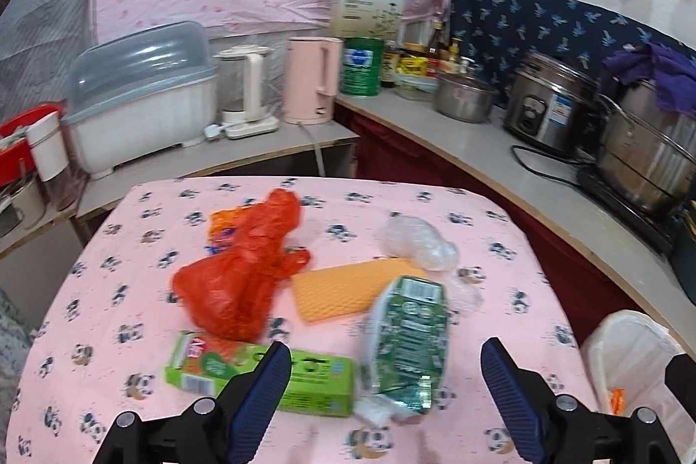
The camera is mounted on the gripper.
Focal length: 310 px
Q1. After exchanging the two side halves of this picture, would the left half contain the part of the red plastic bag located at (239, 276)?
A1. no

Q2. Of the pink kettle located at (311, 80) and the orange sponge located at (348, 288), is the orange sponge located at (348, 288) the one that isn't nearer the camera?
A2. no

